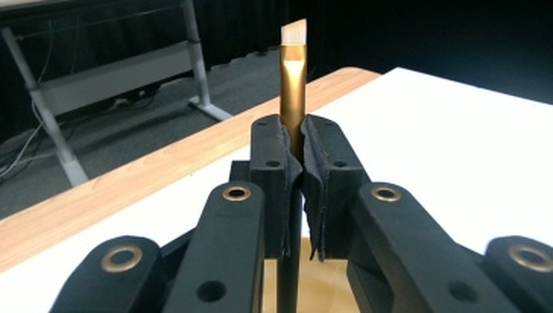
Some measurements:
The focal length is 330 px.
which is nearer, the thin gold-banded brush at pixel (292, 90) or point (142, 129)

Going with the thin gold-banded brush at pixel (292, 90).

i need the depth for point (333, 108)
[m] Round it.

0.45 meters.

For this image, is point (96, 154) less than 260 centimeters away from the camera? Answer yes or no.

Yes.

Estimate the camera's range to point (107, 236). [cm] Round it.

About 27 centimeters from the camera.

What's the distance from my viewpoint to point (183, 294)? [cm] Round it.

I'd say 5 centimeters.

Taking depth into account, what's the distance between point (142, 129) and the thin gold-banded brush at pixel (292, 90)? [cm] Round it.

~184 centimeters

